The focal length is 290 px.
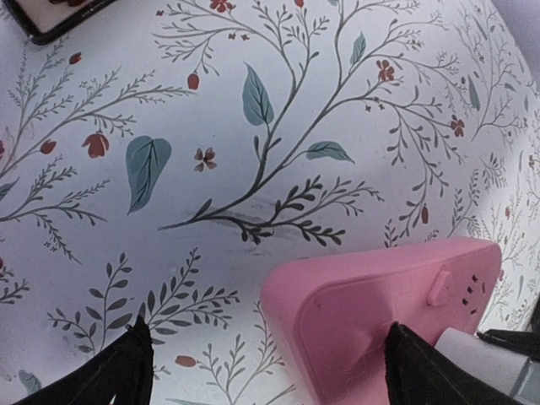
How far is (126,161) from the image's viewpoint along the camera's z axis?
113 mm

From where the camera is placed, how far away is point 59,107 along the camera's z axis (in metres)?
0.103

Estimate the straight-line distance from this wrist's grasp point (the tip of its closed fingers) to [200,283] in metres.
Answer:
0.042

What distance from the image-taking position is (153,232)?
0.377 feet

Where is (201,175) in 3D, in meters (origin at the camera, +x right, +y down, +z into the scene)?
(-0.029, -0.010, 0.122)

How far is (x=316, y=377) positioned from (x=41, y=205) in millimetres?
130

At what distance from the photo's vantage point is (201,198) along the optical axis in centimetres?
12.2

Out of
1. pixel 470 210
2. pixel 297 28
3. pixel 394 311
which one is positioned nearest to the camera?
pixel 394 311

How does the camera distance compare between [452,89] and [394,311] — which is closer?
[394,311]

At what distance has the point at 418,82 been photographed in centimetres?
16.8

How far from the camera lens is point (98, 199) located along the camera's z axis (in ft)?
0.355

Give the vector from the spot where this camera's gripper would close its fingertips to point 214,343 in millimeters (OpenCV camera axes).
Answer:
(-25, 15, 26)

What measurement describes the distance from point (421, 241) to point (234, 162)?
0.403 feet

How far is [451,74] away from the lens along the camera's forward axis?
0.599ft

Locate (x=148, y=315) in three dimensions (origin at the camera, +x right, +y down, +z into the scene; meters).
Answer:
(-0.052, 0.051, 0.112)

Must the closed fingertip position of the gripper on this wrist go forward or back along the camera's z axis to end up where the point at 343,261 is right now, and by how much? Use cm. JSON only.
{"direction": "forward", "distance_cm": 2.4}

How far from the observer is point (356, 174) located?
0.481ft

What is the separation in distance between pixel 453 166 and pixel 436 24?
12.6 centimetres

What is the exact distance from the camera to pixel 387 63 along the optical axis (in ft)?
0.524

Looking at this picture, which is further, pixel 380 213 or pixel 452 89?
pixel 452 89

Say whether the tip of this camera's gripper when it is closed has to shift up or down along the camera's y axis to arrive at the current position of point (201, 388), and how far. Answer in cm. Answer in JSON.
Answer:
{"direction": "down", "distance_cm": 4.0}

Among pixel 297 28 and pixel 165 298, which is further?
pixel 297 28

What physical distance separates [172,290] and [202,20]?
13.1cm

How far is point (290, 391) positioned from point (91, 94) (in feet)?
0.582

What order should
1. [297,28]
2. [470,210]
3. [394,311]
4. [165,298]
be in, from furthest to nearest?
[470,210]
[297,28]
[165,298]
[394,311]

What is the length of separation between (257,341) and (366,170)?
0.342 ft

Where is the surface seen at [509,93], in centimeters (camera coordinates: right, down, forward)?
(26.0, -11.4, 22.0)
